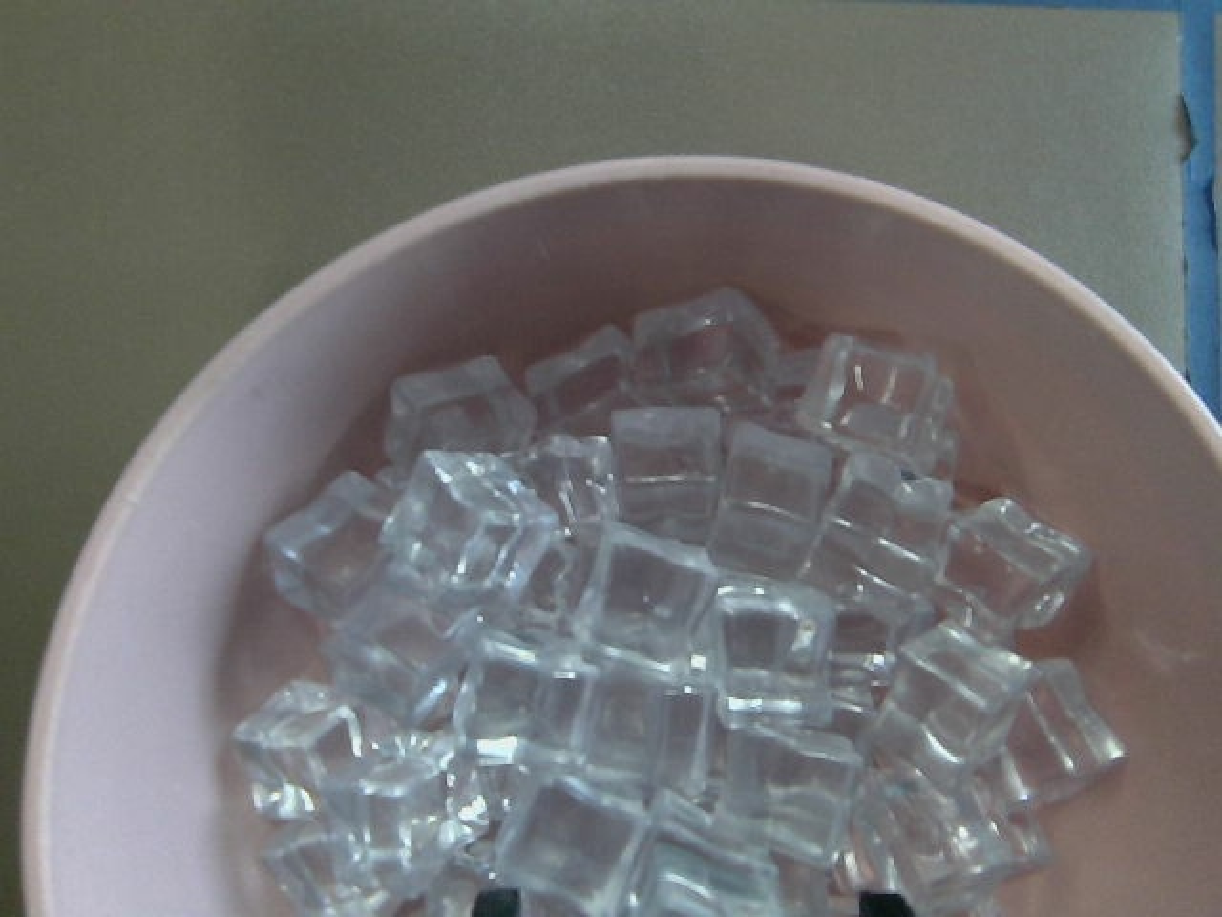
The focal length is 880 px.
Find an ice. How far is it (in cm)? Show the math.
Pixel: (464, 405)
Edges: (388, 421), (525, 398)
Span in pixels = √((525 − 388)² + (421 − 398)²) = 139 px
Real span ≈ 2.9 cm
Depth = focal length × real span / span in pixels = 880 × 2.9 / 139 = 18.4 cm
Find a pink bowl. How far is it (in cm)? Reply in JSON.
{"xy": [172, 640], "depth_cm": 15.4}
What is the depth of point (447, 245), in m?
0.139
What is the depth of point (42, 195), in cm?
22.7
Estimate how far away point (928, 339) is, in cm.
16.8
